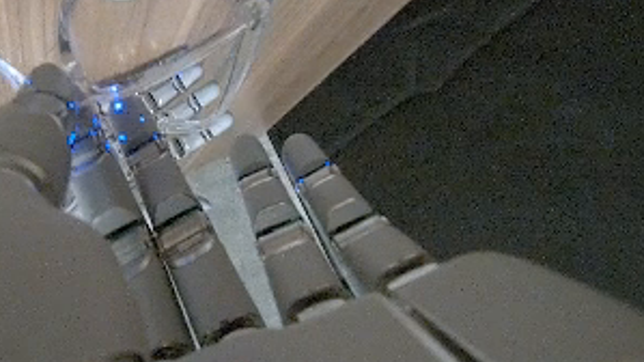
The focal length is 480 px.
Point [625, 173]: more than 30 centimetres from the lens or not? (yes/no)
Yes.
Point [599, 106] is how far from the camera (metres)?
Approximately 0.553 metres.
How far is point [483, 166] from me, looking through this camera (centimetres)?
Approximately 67.2 centimetres.
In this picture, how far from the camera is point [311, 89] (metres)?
Approximately 0.844 metres.
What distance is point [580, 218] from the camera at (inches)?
Approximately 23.7 inches.
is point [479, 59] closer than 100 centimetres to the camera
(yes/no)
Yes.
